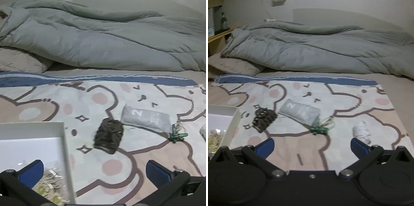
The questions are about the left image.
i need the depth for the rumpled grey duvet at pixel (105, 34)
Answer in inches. 28.3
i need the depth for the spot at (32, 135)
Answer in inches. 13.7
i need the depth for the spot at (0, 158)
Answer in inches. 11.3
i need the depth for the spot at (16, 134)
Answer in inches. 13.1
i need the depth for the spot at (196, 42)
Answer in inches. 31.8
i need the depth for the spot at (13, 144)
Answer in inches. 12.8
